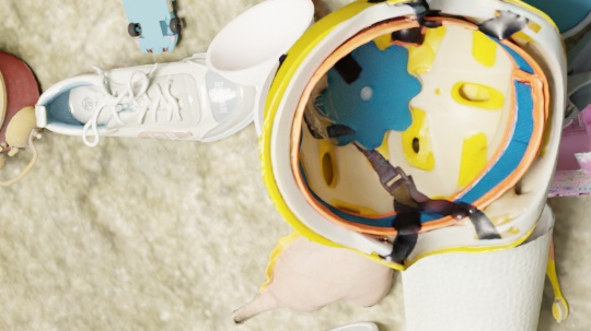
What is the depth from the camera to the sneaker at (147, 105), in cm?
97.5
